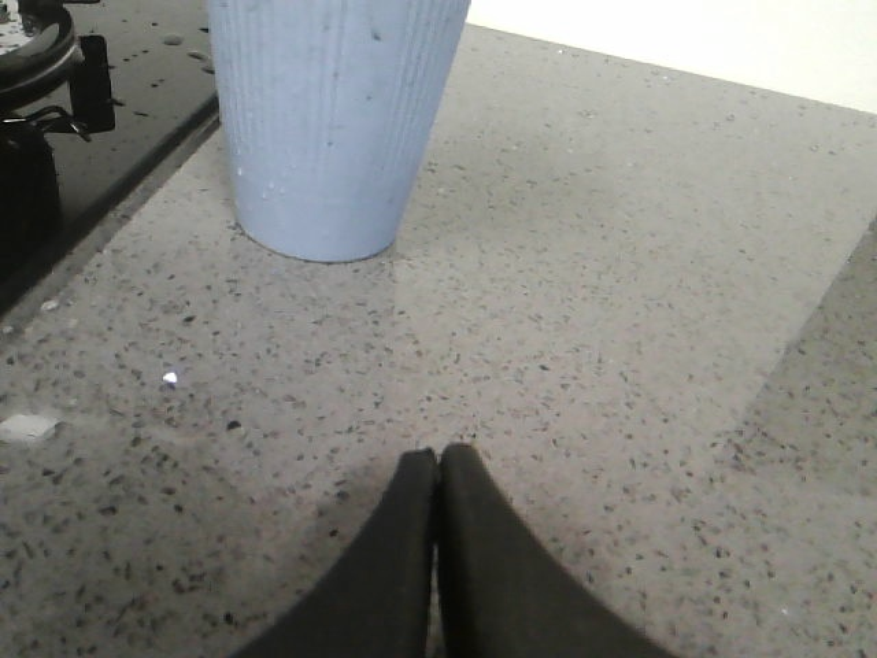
**Using the camera on the wrist, should the hand be nudged up or down to point right at the pale blue ribbed container near (330, 124)? Tell me briefly.**
Up in the wrist-cam view.

**how far is the pale blue ribbed container near (330, 124) in front of gripper along the direction its pointing
Answer in a sentence.**
I'd say 3.6 in.

**Relative to my fingertips, how far to the side is the pale blue ribbed container near (330, 124)? Tell me briefly.**
Best guess: 1.2 in to the left.

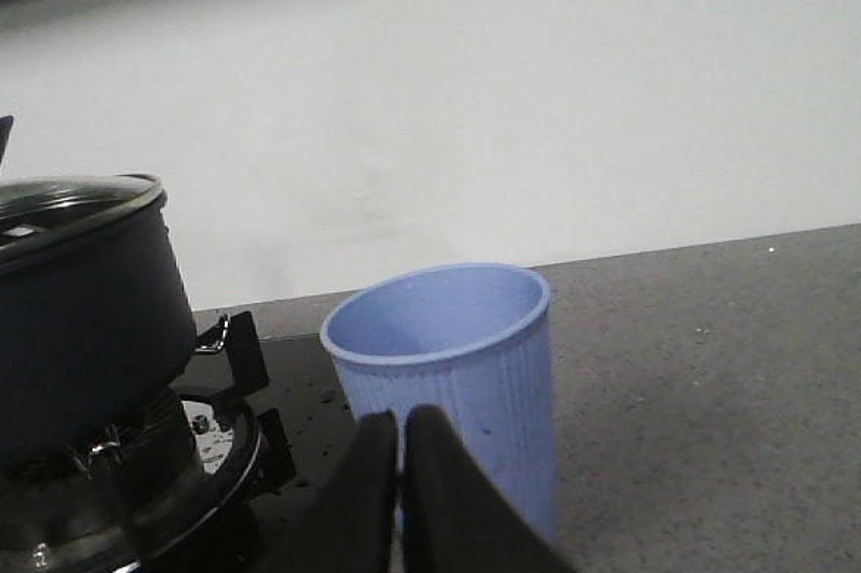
**how far is the pale blue ribbed cup in front of gripper along the direction its pointing
Answer in a sentence.**
I'd say 3.7 in.

**Relative to my fingertips, how far to the side is the pale blue ribbed cup? Tell me briefly.**
Best guess: 0.5 in to the right.

